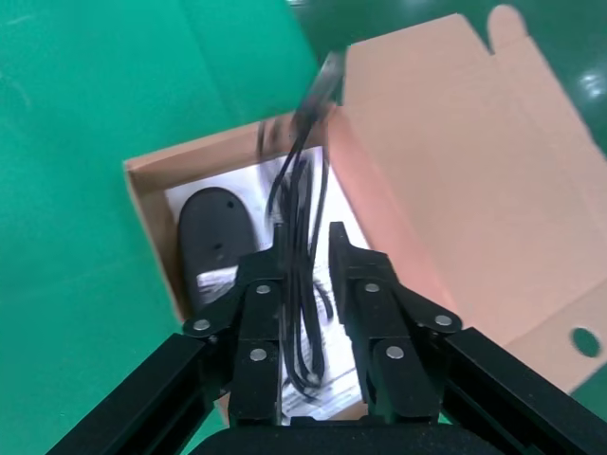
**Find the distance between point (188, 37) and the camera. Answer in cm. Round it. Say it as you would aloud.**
thirty-nine centimetres

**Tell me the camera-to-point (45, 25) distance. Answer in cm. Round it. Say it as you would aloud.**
thirty-five centimetres

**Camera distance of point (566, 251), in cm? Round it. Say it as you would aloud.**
thirty-seven centimetres

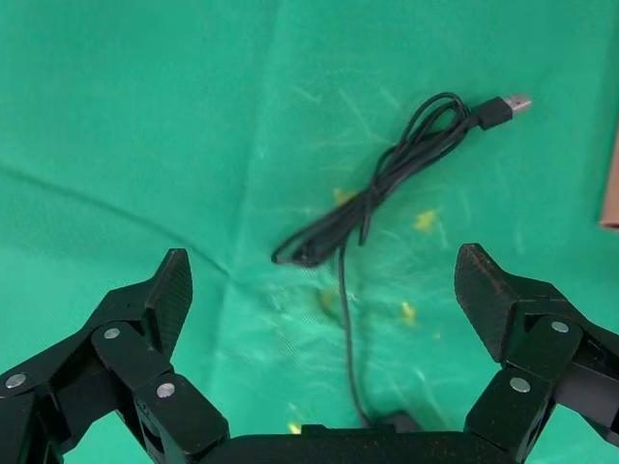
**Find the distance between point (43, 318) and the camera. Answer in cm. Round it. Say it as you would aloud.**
twenty-two centimetres

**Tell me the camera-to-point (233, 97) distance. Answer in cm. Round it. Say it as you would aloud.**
twenty-four centimetres

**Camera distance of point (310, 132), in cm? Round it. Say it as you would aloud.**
twenty-five centimetres

